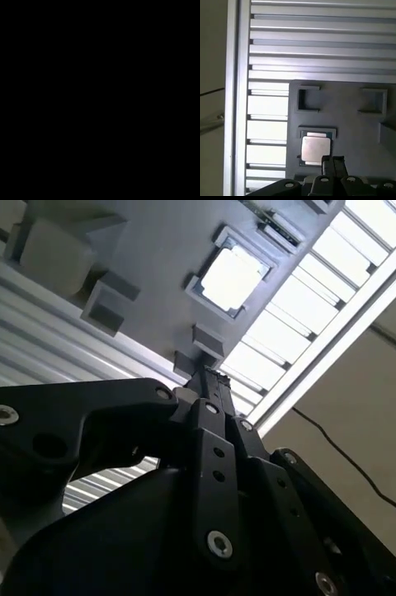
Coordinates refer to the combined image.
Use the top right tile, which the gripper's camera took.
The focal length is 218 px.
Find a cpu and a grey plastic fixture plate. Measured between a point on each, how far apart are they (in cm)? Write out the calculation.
Cpu: pixel (315, 149), depth ≈ 32.5 cm
Grey plastic fixture plate: pixel (359, 124), depth ≈ 33.8 cm
Offset across the image ≈ 7.7 cm
Depth offset = 33.8 − 32.5 = 1.3 cm
Total distance = √(offset across the image² + depth offset²) = √(7.7² + 1.3²) = 7.8 cm
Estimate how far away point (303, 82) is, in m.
0.340
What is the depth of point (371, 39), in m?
0.340
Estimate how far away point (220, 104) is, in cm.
117.9
